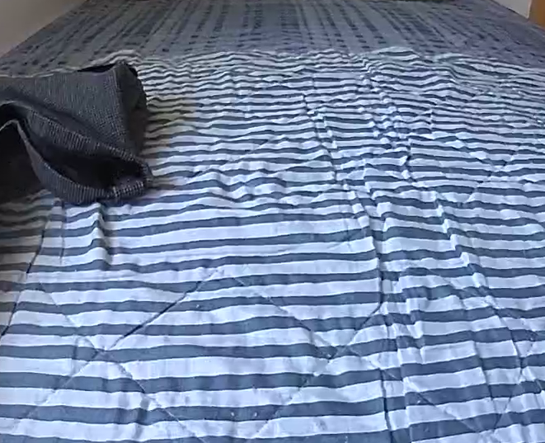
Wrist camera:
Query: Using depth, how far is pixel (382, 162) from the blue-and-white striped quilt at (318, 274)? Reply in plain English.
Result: The direct distance between pixel (382, 162) and the blue-and-white striped quilt at (318, 274) works out to 6.1 inches.
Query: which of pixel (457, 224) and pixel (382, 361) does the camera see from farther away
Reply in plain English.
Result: Of the two, pixel (457, 224) and pixel (382, 361), the farther is pixel (457, 224).
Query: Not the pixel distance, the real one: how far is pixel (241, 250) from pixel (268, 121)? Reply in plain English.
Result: Going straight from pixel (241, 250) to pixel (268, 121) covers 7.8 inches.
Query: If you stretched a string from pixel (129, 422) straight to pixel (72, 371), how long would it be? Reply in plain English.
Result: Pixel (129, 422) and pixel (72, 371) sit about 2.2 inches from each other.
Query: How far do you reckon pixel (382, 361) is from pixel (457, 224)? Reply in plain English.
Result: From pixel (382, 361) to pixel (457, 224) it is 5.6 inches.
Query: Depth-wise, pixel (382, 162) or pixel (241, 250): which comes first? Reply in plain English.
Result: Between pixel (241, 250) and pixel (382, 162), the nearer to the camera turns out to be pixel (241, 250).
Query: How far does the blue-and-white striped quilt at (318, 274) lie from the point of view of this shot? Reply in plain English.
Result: The blue-and-white striped quilt at (318, 274) appears at a camera distance of 12.8 inches.
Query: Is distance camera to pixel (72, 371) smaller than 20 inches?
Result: Yep.
